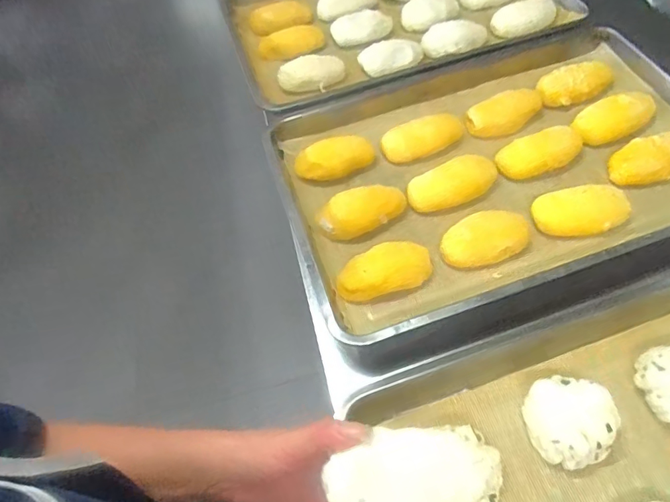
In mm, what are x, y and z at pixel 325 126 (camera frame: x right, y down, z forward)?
(-14, -206, 810)

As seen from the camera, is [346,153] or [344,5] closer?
[346,153]

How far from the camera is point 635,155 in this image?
2.120ft

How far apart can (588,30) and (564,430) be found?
2.267 feet

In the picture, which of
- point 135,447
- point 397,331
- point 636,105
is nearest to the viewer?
point 135,447

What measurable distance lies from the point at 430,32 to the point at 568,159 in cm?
38.7

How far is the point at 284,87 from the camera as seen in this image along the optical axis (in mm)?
892

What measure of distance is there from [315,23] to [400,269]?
25.04 inches

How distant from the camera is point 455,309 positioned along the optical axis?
0.531 metres

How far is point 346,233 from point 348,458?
1.259 ft

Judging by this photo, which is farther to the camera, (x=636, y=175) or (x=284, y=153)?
(x=284, y=153)

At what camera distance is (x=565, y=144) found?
26.88 inches

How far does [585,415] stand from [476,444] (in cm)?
10.8

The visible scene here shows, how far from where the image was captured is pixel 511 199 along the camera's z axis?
69.0 centimetres

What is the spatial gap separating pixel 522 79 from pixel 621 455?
2.013 feet

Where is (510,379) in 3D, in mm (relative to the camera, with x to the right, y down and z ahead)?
(193, 142, 526)

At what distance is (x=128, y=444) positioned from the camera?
14.52 inches

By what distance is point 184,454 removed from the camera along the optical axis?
363 millimetres

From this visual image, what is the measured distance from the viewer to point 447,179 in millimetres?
675

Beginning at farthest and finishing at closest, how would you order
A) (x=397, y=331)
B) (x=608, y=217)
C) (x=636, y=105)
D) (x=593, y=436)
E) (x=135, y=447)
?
(x=636, y=105), (x=608, y=217), (x=397, y=331), (x=593, y=436), (x=135, y=447)

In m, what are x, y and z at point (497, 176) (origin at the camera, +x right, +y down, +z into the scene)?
(0.235, -0.108, 0.693)

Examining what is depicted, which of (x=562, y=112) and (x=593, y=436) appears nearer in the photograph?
(x=593, y=436)

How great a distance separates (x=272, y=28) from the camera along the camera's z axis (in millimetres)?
1027
